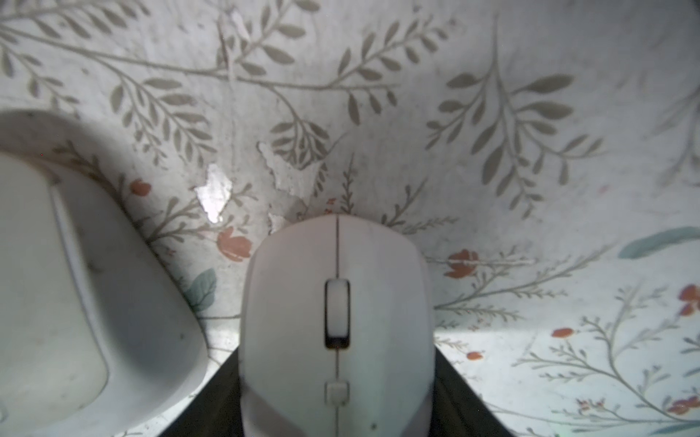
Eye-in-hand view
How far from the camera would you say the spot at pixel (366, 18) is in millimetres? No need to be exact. 61
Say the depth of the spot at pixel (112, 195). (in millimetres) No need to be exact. 80
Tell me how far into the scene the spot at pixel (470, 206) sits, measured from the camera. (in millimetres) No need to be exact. 81
